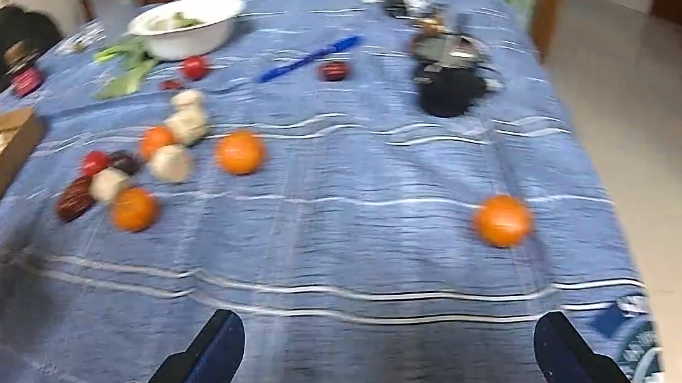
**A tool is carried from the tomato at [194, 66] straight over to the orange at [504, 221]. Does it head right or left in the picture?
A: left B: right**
B

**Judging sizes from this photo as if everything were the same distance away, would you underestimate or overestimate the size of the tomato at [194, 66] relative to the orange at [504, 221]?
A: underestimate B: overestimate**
A

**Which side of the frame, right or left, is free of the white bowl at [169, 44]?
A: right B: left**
A

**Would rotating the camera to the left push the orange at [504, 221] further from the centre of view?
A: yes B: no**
A

